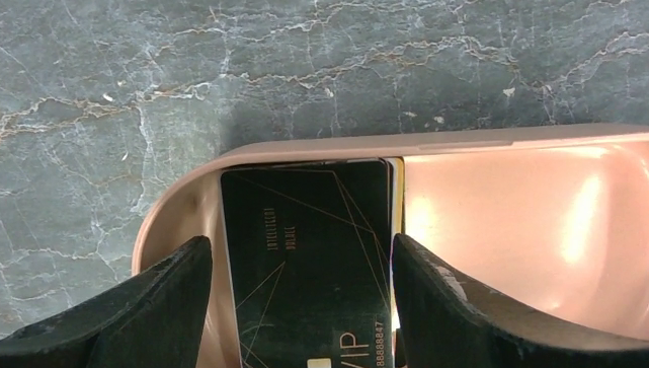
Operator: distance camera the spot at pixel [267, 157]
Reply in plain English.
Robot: The z-distance from the camera to the spot at pixel [267, 157] is 13.3 cm.
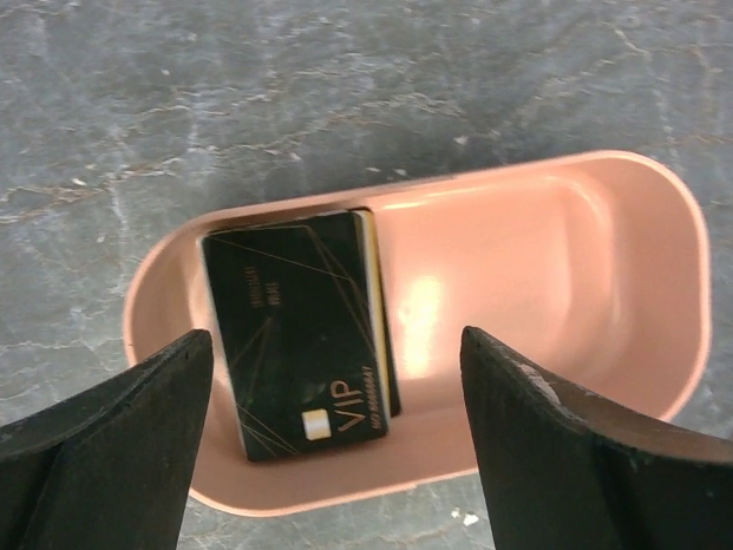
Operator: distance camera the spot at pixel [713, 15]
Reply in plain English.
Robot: The z-distance from the camera to the spot at pixel [713, 15] is 20.5 cm.
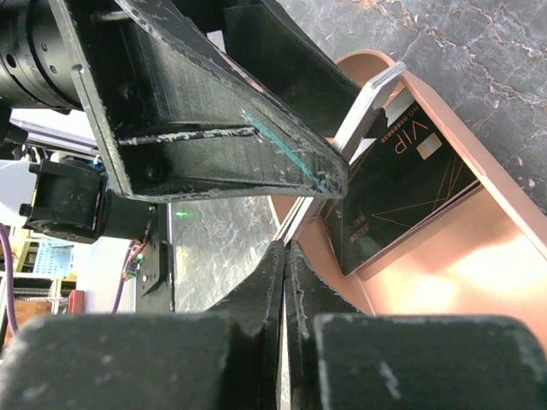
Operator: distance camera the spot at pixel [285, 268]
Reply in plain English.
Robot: The z-distance from the camera to the spot at pixel [285, 268] is 11.1 cm.
